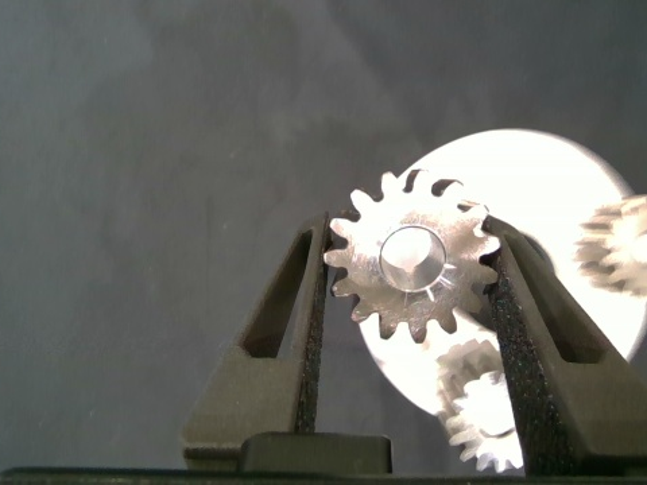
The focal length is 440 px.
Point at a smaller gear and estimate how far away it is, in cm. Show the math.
Location: (411, 271)
Edge pixels: (353, 320), (462, 199)
Size in pixels = √((462 − 353)² + (320 − 199)²) = 163 px
True size ≈ 3.9 cm
Distance = focal length × true size / size in pixels = 440 × 3.9 / 163 = 10.5 cm
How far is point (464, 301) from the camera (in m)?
0.105
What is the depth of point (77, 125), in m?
0.203
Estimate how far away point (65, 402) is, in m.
0.206
